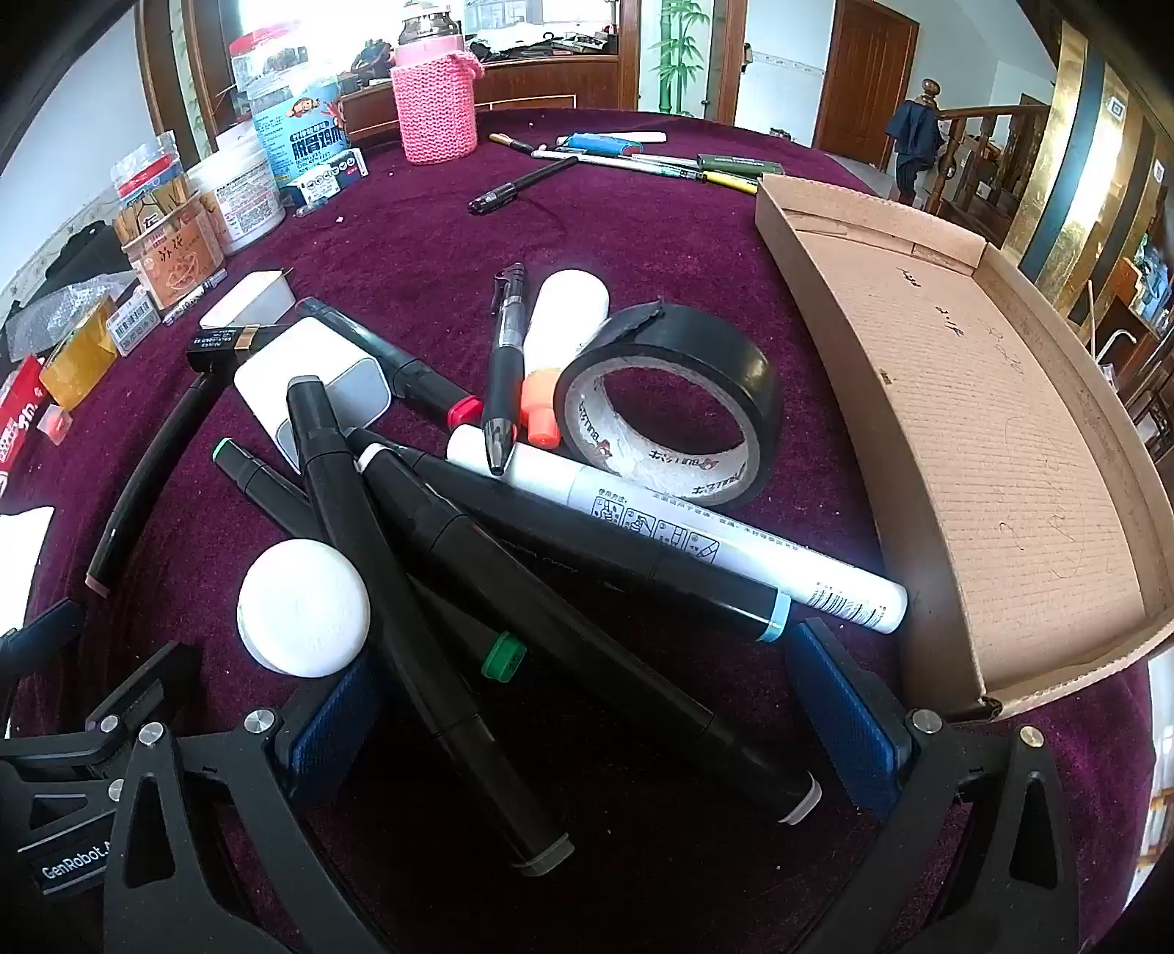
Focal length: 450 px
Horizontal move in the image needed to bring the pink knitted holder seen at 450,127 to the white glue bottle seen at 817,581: right.
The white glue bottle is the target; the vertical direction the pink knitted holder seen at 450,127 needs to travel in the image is down.
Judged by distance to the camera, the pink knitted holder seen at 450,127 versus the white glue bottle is farther.
